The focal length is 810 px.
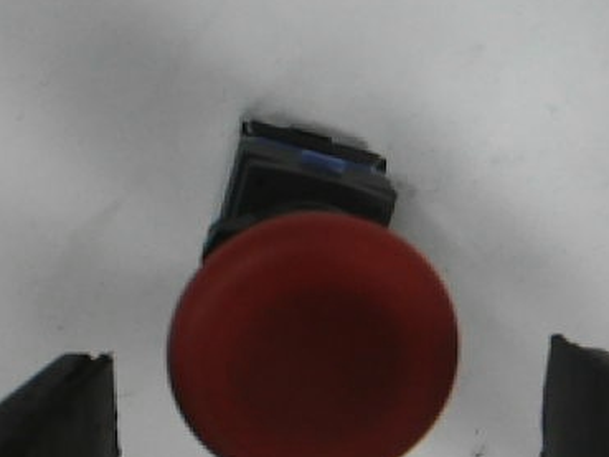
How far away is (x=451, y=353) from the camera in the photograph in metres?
0.107

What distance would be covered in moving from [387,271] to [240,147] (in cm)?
5.6

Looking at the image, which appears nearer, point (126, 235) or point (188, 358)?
point (188, 358)

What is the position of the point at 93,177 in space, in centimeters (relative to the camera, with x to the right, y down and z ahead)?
(-4.4, -1.1, 17.2)

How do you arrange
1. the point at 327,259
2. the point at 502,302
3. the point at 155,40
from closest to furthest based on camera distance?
the point at 327,259
the point at 155,40
the point at 502,302

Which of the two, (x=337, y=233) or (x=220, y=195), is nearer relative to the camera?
(x=337, y=233)

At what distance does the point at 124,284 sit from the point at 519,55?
9.9 cm

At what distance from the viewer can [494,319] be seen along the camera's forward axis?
0.190 metres

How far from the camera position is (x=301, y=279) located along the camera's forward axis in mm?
101

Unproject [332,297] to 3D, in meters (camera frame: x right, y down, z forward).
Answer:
(0.004, 0.009, 0.102)

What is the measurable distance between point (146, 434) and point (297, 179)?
0.084m

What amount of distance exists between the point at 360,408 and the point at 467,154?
0.087 meters

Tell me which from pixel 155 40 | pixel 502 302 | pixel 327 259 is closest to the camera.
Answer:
pixel 327 259

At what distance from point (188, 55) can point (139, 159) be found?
0.024 meters

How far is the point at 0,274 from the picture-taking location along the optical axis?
17.7cm

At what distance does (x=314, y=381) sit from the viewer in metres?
0.105

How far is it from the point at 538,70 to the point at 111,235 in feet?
0.325

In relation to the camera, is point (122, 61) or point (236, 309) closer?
point (236, 309)

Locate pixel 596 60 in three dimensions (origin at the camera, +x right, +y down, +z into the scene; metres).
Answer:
(0.063, -0.037, 0.174)

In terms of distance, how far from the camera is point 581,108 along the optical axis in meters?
0.177

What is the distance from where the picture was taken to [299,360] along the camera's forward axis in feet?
0.341

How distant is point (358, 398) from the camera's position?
10.6 centimetres

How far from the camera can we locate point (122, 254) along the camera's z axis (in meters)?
0.178
